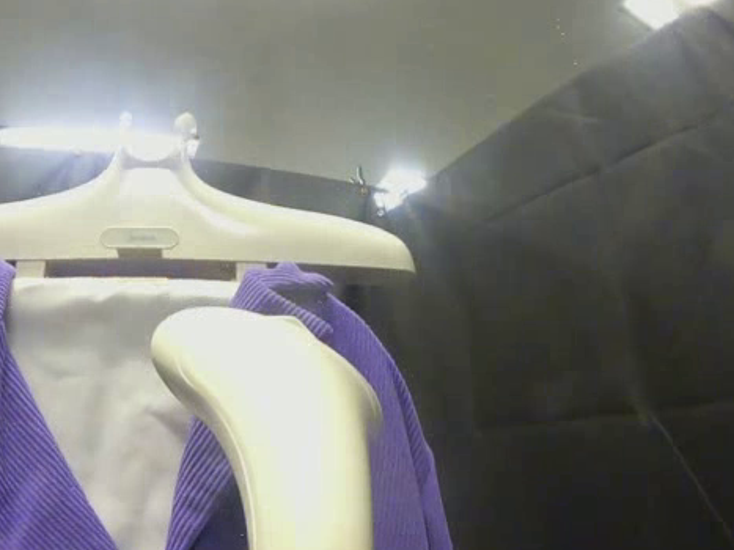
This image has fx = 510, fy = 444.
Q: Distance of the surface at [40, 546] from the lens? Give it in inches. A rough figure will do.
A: 6 in
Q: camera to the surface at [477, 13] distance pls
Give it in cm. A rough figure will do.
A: 186 cm
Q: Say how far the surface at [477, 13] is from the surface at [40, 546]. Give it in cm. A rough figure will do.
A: 229 cm
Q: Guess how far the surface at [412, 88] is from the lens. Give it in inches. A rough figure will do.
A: 90 in
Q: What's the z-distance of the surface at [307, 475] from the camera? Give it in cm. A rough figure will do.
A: 12 cm
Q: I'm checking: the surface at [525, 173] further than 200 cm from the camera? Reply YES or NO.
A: NO
